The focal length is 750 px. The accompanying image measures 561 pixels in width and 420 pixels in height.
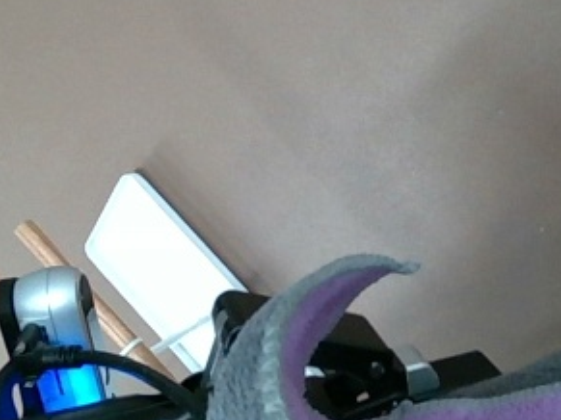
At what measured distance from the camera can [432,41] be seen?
1.465ft

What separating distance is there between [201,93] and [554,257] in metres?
0.275

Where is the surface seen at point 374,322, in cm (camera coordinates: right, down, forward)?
(6.8, 8.1, 52.8)

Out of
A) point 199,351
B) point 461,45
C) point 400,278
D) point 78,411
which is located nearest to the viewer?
point 78,411

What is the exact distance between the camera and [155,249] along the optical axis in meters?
0.621

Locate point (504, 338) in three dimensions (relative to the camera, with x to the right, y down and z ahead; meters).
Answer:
(0.146, 0.084, 0.474)

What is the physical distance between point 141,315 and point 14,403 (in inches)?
16.59

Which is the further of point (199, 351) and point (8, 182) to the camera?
point (8, 182)

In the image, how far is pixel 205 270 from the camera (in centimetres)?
59.8

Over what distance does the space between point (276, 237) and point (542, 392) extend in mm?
383

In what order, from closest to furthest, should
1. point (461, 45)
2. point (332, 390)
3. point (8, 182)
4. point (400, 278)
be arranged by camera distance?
point (332, 390) → point (461, 45) → point (400, 278) → point (8, 182)

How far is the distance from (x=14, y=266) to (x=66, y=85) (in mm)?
219

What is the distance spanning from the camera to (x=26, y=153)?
69.1 cm

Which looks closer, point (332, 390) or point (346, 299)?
point (346, 299)

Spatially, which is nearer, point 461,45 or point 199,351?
point 461,45

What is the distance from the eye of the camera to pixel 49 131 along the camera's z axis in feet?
2.180

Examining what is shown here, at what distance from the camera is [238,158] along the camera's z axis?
21.88 inches

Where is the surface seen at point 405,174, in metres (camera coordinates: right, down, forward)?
(0.081, -0.022, 0.481)

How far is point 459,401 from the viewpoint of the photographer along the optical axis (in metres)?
0.184

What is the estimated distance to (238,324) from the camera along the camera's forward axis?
0.244 metres

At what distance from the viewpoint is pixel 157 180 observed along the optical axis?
1.995 feet

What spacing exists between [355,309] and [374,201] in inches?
3.32

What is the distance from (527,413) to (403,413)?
0.100ft
